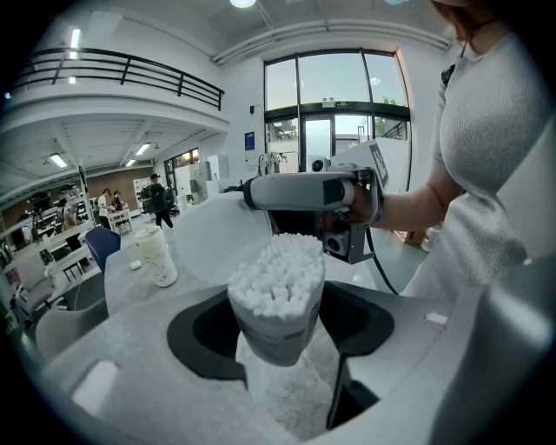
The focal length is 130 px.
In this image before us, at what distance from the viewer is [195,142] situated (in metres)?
3.674

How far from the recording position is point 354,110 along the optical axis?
217.9 centimetres

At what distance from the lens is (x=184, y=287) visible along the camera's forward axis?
0.323 m

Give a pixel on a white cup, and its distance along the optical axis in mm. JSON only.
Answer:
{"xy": [160, 256], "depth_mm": 288}

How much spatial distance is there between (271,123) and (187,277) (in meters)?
3.709

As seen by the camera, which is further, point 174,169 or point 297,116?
point 174,169

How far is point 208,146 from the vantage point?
356.1 cm

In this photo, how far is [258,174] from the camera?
3.291 meters

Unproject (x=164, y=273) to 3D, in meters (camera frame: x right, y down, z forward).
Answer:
(-0.344, 0.164, 0.299)

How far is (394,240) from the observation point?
1938mm

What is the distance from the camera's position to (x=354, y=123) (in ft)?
7.954

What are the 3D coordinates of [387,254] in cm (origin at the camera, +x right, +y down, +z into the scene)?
(158.6, 52.8, 158.0)

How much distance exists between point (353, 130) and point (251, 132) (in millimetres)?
2507

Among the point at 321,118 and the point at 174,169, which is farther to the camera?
the point at 174,169

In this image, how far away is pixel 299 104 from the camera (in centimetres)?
252.0

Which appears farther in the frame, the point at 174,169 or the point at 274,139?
the point at 174,169

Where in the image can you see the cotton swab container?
(276, 323)

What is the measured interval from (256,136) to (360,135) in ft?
8.279

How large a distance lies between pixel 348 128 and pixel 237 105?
2956 millimetres
